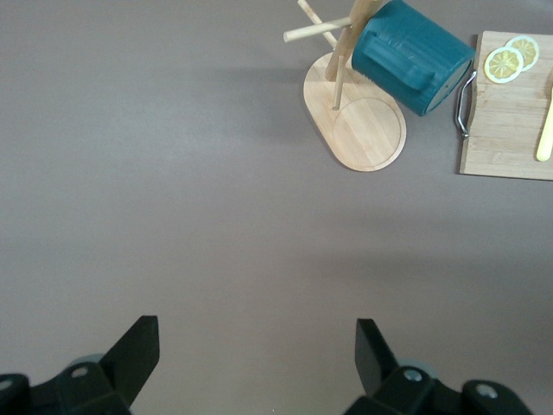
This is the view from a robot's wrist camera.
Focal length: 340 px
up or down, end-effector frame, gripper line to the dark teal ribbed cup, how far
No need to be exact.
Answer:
196 mm up
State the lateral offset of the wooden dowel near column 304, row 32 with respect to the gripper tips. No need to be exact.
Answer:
36 mm to the right
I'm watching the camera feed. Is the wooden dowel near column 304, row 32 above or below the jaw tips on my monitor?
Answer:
above
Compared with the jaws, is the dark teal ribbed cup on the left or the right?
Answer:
right
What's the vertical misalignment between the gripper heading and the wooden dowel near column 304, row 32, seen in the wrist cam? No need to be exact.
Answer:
227 mm up
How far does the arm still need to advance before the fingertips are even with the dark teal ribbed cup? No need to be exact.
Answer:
169 mm
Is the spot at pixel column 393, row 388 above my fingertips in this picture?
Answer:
no
